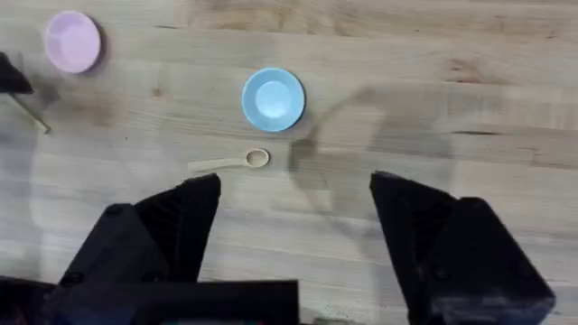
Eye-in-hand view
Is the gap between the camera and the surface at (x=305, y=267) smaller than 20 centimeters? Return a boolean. false
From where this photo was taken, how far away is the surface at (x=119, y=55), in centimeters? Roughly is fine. 44
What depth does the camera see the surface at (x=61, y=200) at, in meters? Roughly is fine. 0.47
